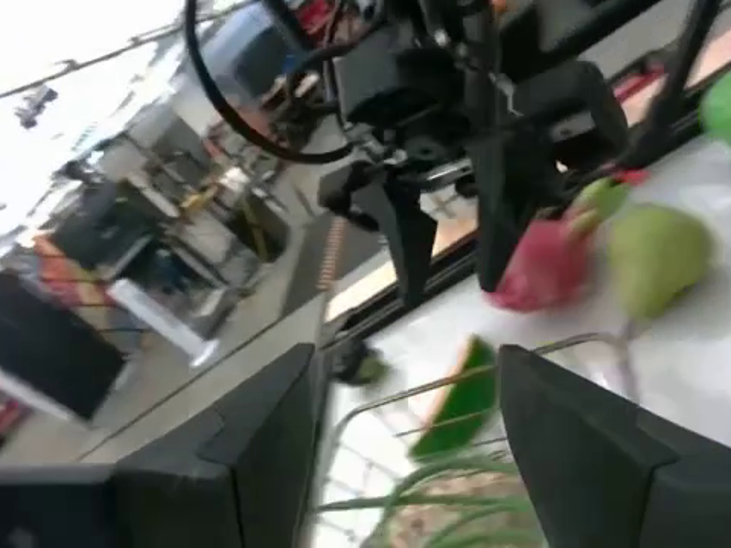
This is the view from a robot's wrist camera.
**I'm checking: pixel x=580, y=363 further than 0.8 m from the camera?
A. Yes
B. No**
B

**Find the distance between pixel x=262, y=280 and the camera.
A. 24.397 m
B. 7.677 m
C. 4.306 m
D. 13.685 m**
C

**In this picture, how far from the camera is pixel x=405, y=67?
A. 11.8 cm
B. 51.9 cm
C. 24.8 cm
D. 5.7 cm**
C

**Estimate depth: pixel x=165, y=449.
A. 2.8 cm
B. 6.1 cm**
B

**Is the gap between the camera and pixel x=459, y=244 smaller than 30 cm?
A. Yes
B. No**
B

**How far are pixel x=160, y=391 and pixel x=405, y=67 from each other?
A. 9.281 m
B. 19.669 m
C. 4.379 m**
C

